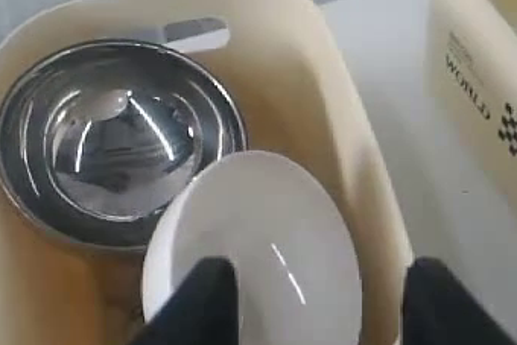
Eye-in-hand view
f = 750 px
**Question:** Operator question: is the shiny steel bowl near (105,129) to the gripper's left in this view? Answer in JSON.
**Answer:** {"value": true}

